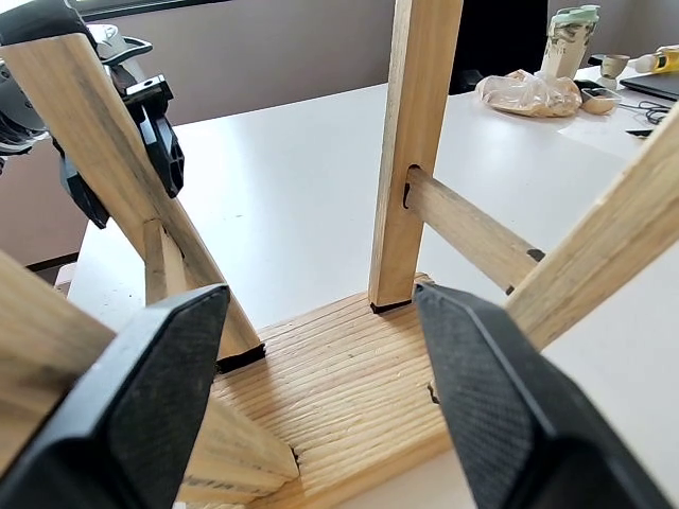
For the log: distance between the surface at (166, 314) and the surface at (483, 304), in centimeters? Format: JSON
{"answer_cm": 7.2}

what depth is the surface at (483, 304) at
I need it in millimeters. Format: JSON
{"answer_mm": 74}

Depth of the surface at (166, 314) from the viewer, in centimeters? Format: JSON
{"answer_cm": 7.1}

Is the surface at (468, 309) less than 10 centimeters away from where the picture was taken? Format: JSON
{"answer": true}

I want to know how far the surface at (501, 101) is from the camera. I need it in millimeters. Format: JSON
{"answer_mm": 636}

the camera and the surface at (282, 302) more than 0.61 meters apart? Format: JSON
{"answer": false}

